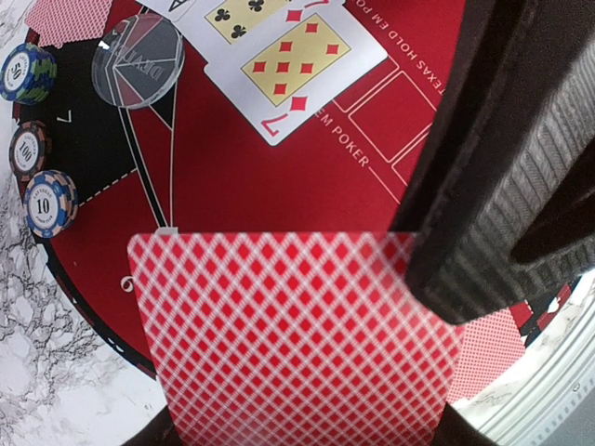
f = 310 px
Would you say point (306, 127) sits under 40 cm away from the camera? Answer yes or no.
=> Yes
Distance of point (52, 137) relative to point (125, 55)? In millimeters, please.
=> About 76 mm apart.
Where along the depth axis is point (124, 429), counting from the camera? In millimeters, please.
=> I'd estimate 201 mm.
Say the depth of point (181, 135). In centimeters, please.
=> Roughly 16.3 cm from the viewpoint.
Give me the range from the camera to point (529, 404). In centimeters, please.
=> Approximately 21.6 cm.
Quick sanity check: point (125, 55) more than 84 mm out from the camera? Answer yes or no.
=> Yes
